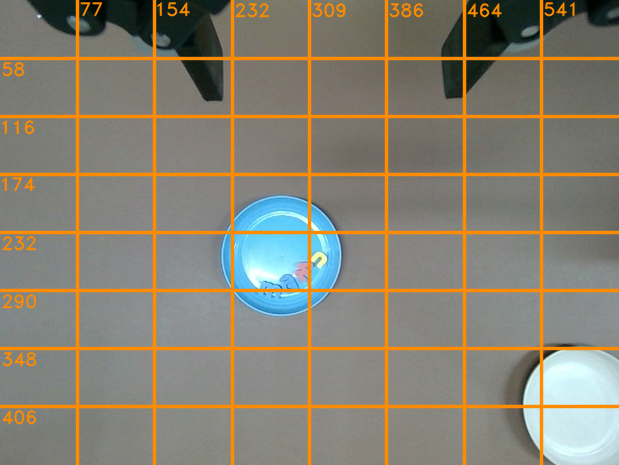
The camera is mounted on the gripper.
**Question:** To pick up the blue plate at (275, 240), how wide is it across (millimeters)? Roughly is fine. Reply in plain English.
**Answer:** My estimate is 199 millimetres.

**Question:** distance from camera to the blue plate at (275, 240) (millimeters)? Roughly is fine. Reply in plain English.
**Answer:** It's roughly 636 millimetres from the lens.

